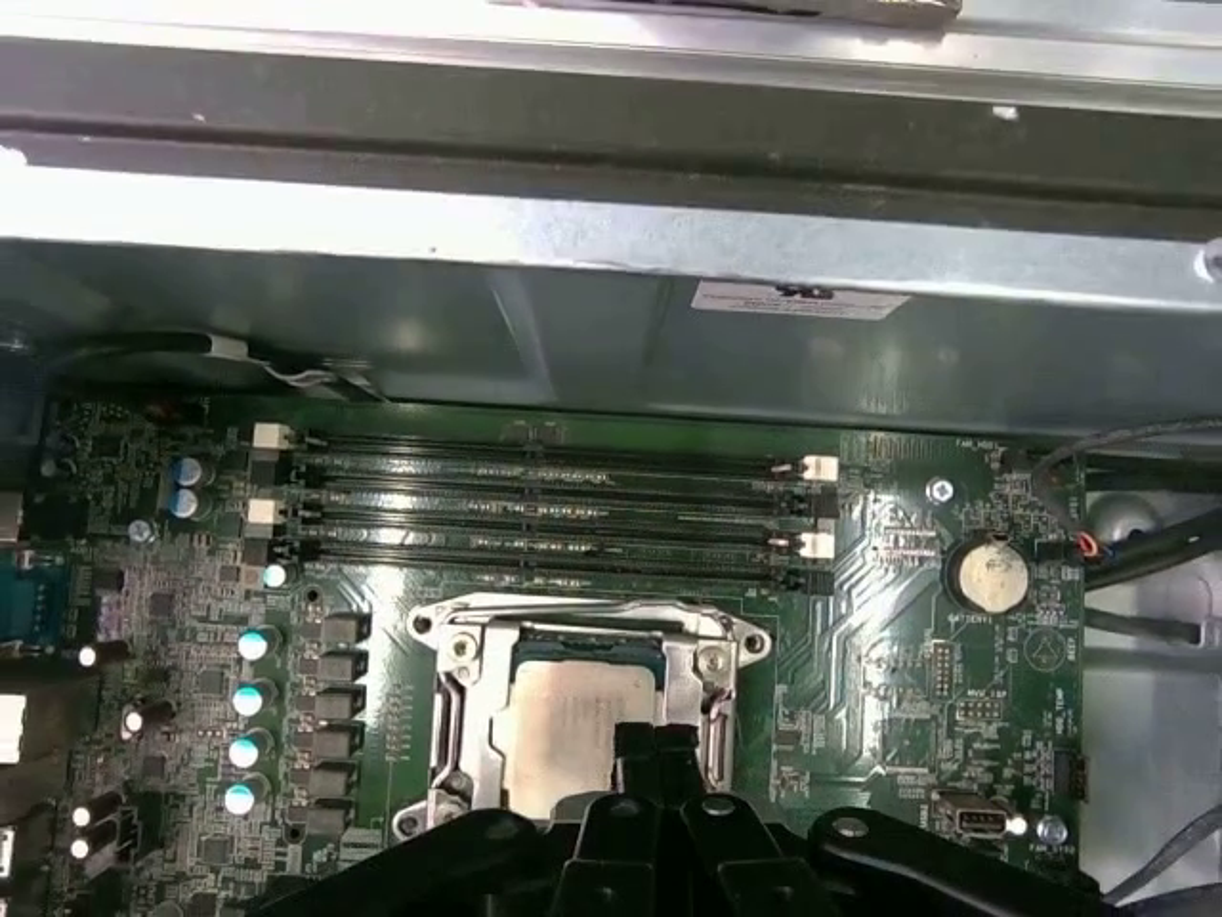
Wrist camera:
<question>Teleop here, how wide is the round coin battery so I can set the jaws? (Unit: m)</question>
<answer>About 0.024 metres across.</answer>
